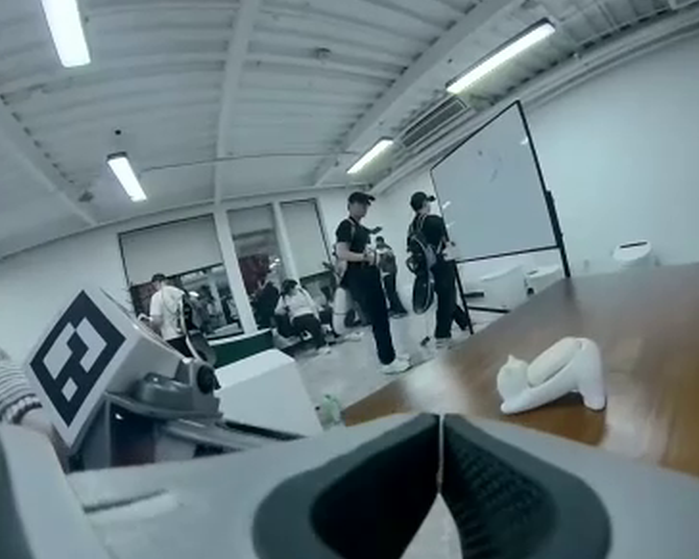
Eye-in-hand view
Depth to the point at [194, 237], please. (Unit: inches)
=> The depth is 192.8 in.
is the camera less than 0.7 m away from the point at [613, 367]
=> Yes
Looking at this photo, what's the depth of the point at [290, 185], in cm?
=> I'd estimate 511.5 cm.
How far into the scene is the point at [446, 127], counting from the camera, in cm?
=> I'd say 360.6 cm.
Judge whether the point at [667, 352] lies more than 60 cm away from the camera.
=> No
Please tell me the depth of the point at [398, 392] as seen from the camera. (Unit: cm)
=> Approximately 56.0 cm.
